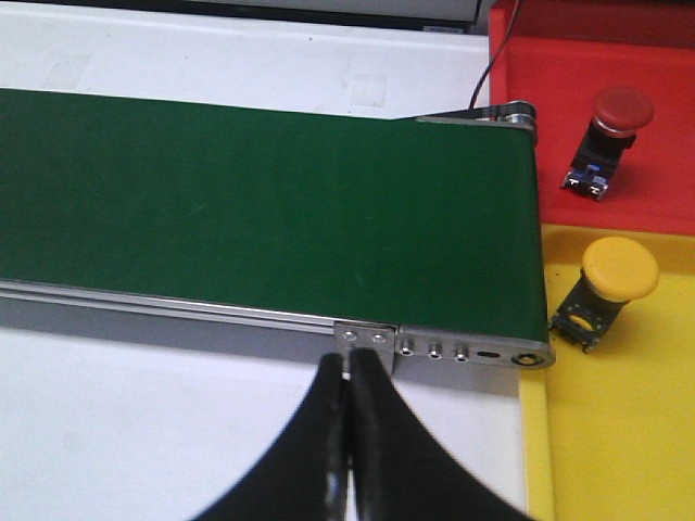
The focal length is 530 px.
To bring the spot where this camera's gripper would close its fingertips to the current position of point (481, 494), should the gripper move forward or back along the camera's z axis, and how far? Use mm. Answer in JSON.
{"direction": "back", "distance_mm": 51}

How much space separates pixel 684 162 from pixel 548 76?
0.133 m

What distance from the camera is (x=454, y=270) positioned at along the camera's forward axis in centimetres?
29.4

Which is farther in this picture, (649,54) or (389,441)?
(649,54)

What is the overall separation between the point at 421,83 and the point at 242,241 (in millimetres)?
259

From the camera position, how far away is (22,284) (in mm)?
299

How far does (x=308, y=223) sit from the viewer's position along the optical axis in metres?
0.315

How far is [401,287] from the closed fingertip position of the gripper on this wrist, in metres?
0.176

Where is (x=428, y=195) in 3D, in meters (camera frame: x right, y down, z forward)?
(0.051, -0.031, 0.322)

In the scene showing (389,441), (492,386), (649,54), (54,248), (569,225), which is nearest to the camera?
(389,441)

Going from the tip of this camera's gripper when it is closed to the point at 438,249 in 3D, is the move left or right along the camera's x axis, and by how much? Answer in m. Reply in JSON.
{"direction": "right", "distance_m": 0.050}

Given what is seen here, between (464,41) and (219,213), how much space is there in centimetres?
32.0

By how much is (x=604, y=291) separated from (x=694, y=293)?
12.4 centimetres

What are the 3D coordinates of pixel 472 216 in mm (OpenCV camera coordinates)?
(75, -18, 314)

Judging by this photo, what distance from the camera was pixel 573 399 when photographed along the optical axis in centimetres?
32.4

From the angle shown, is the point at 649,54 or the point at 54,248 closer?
the point at 54,248

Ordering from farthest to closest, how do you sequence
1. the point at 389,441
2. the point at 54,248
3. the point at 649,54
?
the point at 649,54 > the point at 54,248 > the point at 389,441

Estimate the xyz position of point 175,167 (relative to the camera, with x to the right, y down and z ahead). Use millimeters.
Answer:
(-107, -51, 340)

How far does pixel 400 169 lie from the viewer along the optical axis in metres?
0.334

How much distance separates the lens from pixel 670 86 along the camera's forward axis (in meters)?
0.469

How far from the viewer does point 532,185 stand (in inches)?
12.89

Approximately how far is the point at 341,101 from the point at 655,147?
259 millimetres

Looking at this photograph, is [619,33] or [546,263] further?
[619,33]

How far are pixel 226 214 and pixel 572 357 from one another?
232 mm

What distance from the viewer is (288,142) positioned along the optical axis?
349 millimetres

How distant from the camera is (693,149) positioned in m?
0.430

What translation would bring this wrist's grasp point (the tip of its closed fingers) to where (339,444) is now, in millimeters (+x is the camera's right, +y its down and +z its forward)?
(-4, -2, -35)
